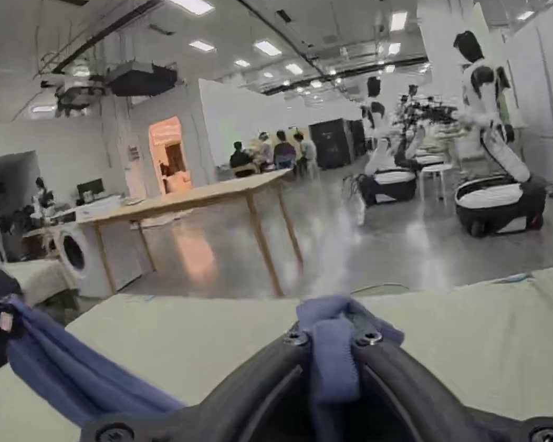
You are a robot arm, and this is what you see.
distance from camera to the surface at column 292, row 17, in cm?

752 cm from the camera.

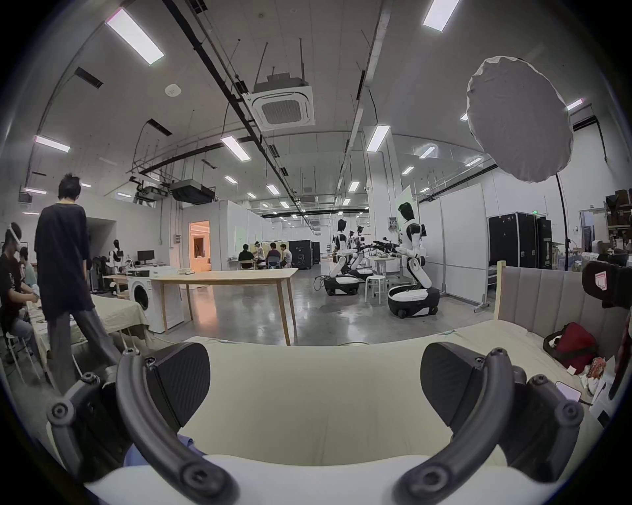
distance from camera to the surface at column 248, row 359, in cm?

78 cm from the camera.

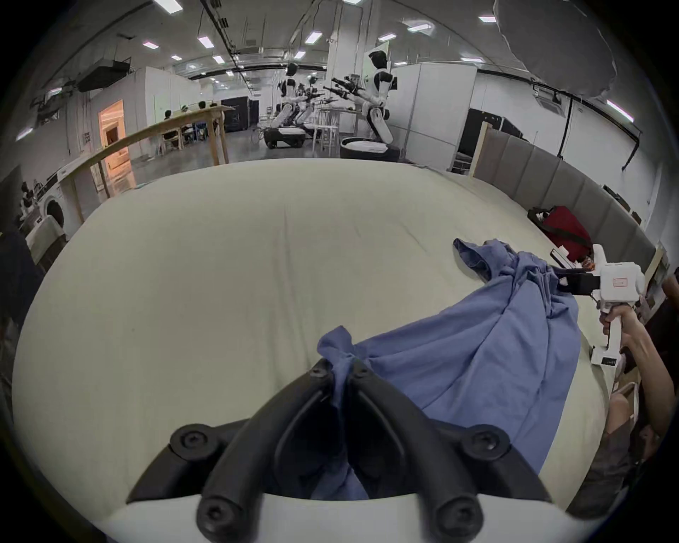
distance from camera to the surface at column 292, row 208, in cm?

37 cm from the camera.

